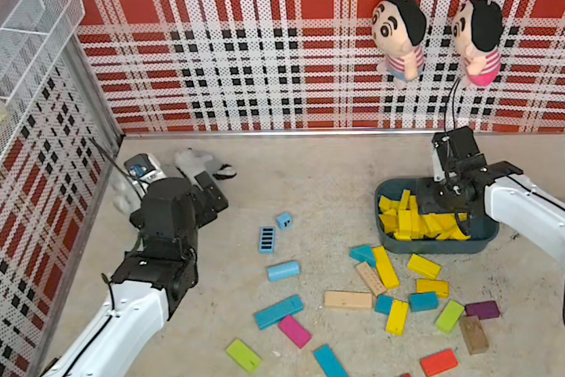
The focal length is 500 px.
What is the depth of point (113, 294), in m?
0.568
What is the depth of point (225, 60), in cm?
112.1
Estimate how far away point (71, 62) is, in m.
1.058
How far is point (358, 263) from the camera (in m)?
0.998
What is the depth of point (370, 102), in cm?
123.5
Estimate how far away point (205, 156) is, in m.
1.086
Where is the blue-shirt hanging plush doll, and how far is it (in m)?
(398, 24), 0.924 m
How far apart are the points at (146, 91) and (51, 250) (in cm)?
41.3
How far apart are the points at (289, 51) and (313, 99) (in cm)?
15.9
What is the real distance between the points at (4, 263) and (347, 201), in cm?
65.9
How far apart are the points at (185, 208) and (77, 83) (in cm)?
63.6
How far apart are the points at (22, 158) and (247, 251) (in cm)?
45.2
